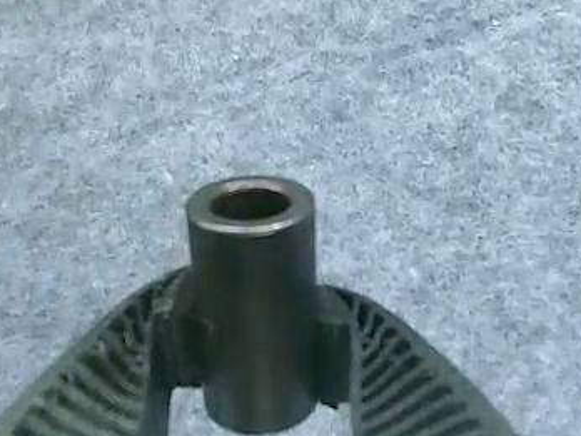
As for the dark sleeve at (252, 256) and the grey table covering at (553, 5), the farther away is the grey table covering.
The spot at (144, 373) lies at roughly 100 millimetres from the camera.
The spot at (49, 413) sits 93 millimetres from the camera.
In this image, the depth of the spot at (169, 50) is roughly 193 millimetres.
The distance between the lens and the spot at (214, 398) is 115 millimetres.
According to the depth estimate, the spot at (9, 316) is 185 millimetres from the camera.
